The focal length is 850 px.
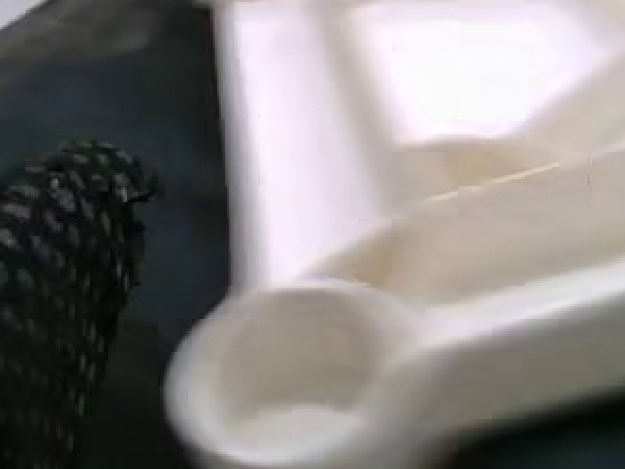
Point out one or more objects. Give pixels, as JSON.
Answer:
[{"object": "round socket", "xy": [284, 411]}, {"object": "tabletop", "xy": [128, 372]}]

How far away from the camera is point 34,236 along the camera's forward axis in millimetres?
77

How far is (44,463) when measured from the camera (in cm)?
7.2

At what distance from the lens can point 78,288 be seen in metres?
0.080

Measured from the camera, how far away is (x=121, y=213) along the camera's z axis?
95mm

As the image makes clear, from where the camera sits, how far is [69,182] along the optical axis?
87 millimetres

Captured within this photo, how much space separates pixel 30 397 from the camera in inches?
2.75

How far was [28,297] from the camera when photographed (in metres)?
0.072

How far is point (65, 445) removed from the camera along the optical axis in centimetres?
7.6
